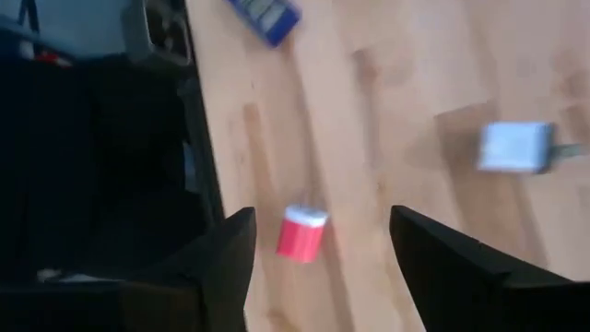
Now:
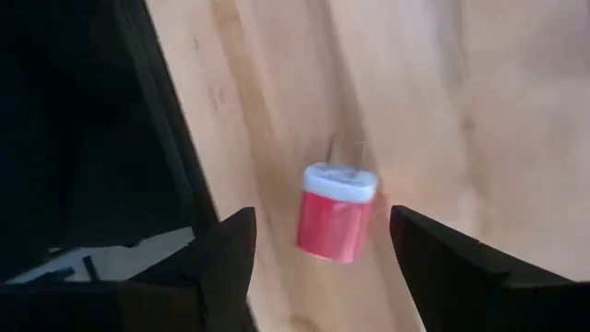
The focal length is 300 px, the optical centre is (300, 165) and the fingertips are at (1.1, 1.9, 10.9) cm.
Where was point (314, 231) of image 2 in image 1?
[289, 242]
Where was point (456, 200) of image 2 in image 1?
[373, 234]
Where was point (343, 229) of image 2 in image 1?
[306, 242]
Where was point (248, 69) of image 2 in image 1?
[260, 146]
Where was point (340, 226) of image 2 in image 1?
[305, 240]
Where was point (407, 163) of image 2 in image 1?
[346, 208]
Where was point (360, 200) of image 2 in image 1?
[317, 225]
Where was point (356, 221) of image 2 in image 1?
[314, 237]
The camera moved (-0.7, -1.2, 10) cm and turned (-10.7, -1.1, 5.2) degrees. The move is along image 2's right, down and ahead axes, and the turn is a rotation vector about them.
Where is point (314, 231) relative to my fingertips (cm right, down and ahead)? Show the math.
Same point in image 1: (289, 242)
Lens distortion: small
Corrected for the turn = (289, 242) rotated by (10.7, 1.1, -5.2) degrees = (299, 185)
Parallax in y = 185 - 231 = -46 px
Pixels from centre = 185 - 165 = 20 px
Depth = (focal length · move down - pixels from centre · move ahead) / parallax = (300 · (-1.2) - 20 · 10) / (-46) = (-360 - 200) / (-46) = -560 / (-46) = 12.2 cm
Right of the camera = (x - centre x) · depth / focal length = (314 - 300) · 12.2 / 300 = 0.6 cm
Down from the camera = (y - centre y) · depth / focal length = (231 - 165) · 12.2 / 300 = 2.7 cm
From the fingertips = (right, down, depth) - fingertips = (0.6, 2.7, 12.2) - (1.1, 1.9, 10.9) = (-0.5, 0.8, 1.3) cm
Would the fingertips close on that exact spot? maybe
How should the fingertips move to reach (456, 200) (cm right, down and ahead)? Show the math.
Same point in image 1: (373, 234)
Lens distortion: small
Corrected for the turn = (373, 234) rotated by (10.7, 1.1, -5.2) degrees = (381, 170)
Parallax in x = 381 - 456 = -75 px
Pixels from centre = 381 - 300 = 81 px
Depth = (focal length · move right - pixels from centre · move ahead) / parallax = (300 · (-0.7) - 81 · 10) / (-75) = (-210 - 810) / (-75) = -1020 / (-75) = 13.6 cm
Right of the camera = (x - centre x) · depth / focal length = (456 - 300) · 13.6 / 300 = 7.1 cm
Down from the camera = (y - centre y) · depth / focal length = (200 - 165) · 13.6 / 300 = 1.6 cm
From the fingertips = (right, down, depth) - fingertips = (7.1, 1.6, 13.6) - (1.1, 1.9, 10.9) = (6.0, -0.3, 2.7) cm
Would the fingertips close on that exact spot? no
